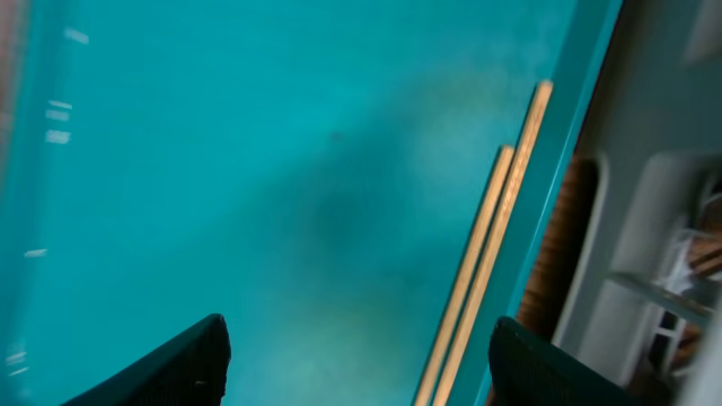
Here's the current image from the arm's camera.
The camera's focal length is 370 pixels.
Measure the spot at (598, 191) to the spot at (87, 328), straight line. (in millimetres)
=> Around 297 millimetres.
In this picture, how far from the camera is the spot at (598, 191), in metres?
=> Close to 0.162 metres.
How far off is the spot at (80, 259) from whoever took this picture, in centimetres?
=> About 22.3 centimetres.
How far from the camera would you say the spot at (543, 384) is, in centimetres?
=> Roughly 6.9 centimetres from the viewpoint.
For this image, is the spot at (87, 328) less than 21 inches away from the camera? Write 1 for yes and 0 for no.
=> 1
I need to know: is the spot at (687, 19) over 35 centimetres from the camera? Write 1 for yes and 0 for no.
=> 0
